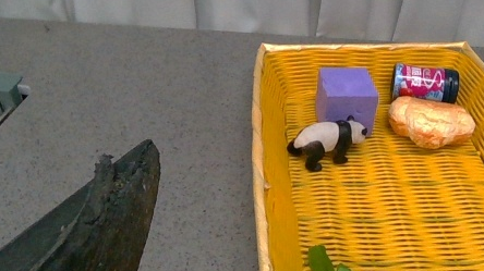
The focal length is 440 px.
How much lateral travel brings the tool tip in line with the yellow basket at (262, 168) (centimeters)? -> 3.9 centimeters to the left.
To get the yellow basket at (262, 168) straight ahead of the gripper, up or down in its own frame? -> Down.
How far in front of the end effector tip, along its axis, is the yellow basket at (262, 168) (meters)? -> Approx. 0.208 meters.
